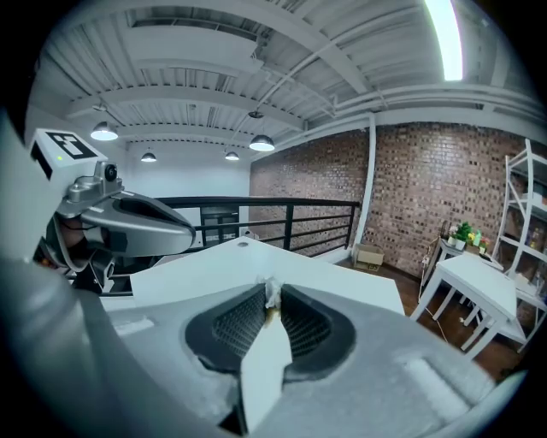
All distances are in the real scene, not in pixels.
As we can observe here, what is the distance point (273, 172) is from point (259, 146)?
2.235 metres

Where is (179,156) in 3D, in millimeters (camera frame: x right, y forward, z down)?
(-3995, 4453, -2729)

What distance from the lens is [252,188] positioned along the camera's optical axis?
20.725 ft

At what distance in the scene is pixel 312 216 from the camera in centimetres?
318.7

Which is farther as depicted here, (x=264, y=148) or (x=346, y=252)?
(x=264, y=148)

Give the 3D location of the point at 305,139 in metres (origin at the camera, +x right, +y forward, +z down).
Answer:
(0.828, 3.065, -2.163)

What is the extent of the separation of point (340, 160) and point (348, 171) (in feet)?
1.032

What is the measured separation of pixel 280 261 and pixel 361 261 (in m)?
1.823

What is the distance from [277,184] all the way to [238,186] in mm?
2650

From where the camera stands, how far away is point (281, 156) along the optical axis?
407.4 cm

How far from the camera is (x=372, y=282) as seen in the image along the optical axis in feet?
1.266

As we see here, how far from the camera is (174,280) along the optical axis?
0.349m

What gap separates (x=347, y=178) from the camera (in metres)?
2.302

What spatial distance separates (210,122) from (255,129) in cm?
144.6

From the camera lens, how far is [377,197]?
184.8cm

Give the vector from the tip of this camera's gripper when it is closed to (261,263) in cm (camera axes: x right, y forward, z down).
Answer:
(-4.3, 40.6, 11.7)

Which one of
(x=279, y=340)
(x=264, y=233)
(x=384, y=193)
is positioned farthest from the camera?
(x=264, y=233)

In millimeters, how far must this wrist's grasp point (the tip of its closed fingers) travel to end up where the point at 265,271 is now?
376

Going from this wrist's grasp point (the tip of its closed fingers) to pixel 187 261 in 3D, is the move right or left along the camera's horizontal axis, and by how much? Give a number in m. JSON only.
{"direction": "left", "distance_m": 0.350}

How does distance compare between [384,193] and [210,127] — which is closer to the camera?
[384,193]

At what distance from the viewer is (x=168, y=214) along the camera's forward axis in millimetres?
118

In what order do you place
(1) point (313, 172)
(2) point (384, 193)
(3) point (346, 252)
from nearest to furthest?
1. (2) point (384, 193)
2. (3) point (346, 252)
3. (1) point (313, 172)

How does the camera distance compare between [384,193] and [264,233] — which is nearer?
[384,193]

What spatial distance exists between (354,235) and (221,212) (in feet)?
19.261

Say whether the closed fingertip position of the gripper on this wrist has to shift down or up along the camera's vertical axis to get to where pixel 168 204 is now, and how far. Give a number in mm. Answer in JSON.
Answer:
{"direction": "up", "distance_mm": 166}

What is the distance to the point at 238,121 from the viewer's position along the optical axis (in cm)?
317.7

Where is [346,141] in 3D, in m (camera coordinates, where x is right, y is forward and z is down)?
(1.460, 2.184, -1.614)
